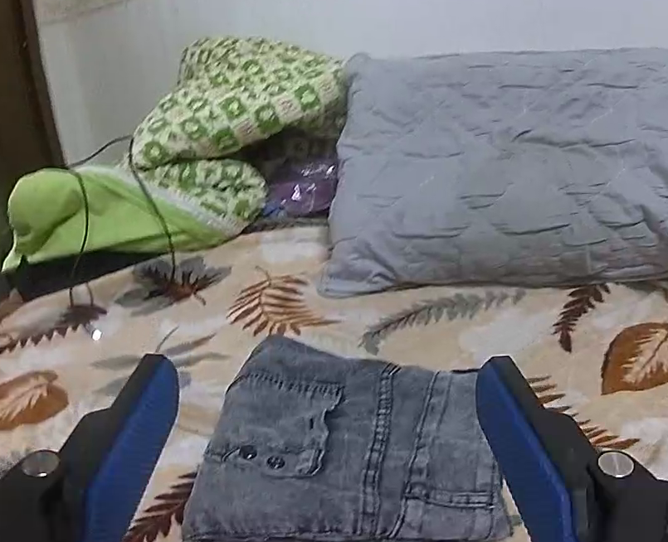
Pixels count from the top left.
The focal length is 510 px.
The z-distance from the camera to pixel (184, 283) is 0.75 m.
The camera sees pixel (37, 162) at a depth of 1.15 m.
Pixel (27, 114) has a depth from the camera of 1.10 m.
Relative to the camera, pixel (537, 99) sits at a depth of 0.67 m.
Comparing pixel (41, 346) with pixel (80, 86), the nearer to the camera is pixel (41, 346).
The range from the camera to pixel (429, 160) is 0.68 m.
